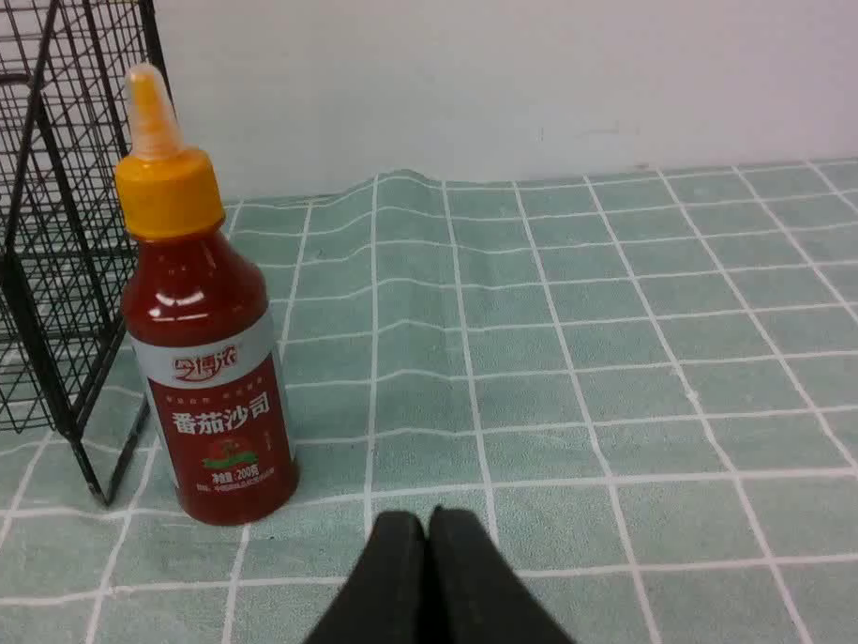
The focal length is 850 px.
[request] How big is the sauce bottle along its longest side (metres)? Digits only.
[reply] 0.171
[request] width of the sauce bottle (metres)? Digits only.
[reply] 0.049
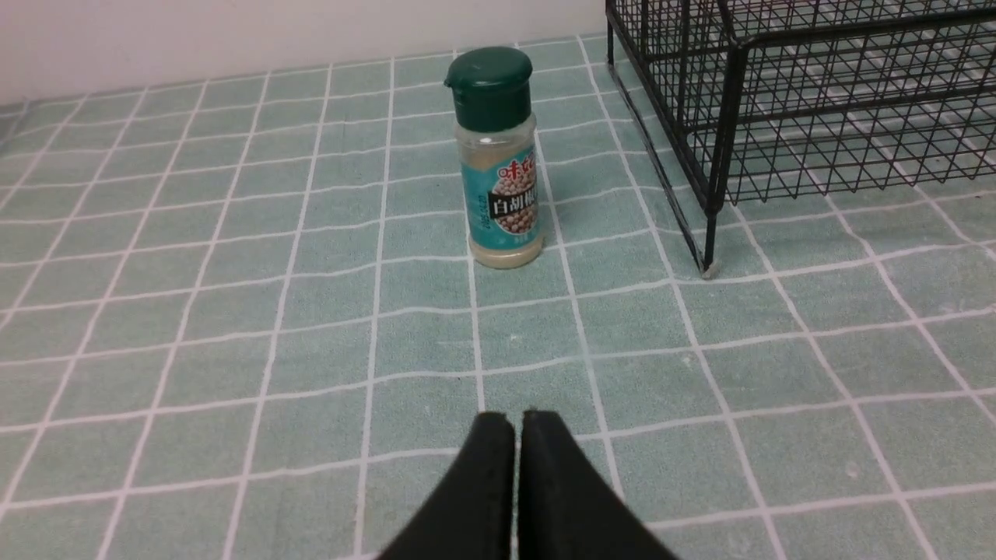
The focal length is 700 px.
[request] How big is the shaker along its longest side (metres)? Digits only.
[reply] 0.106
[request] width of the shaker (metres)? Digits only.
[reply] 0.035
